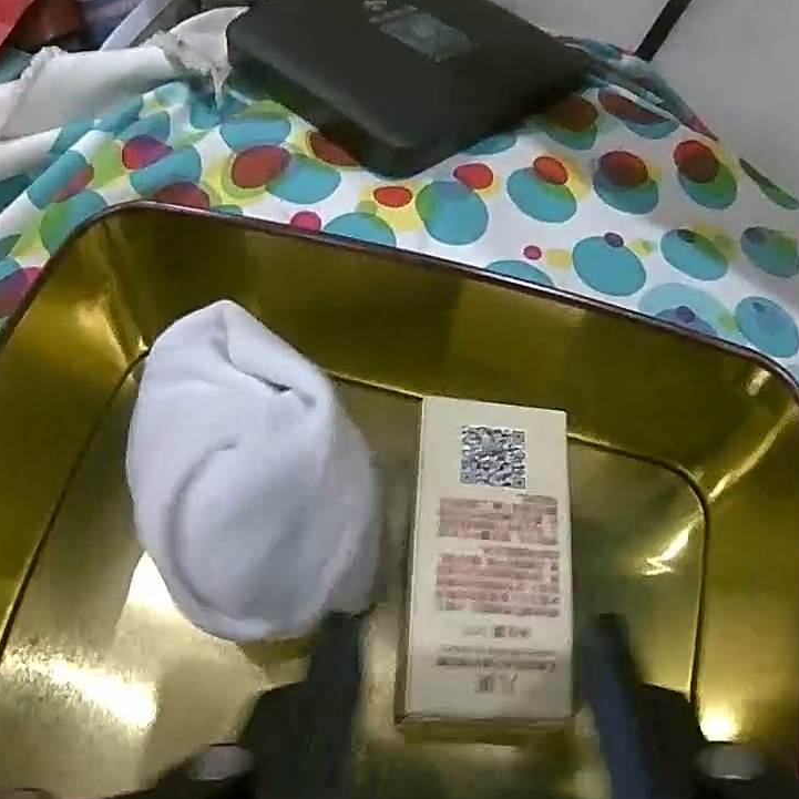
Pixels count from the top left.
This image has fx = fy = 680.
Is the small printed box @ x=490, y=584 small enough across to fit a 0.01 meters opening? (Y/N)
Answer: N
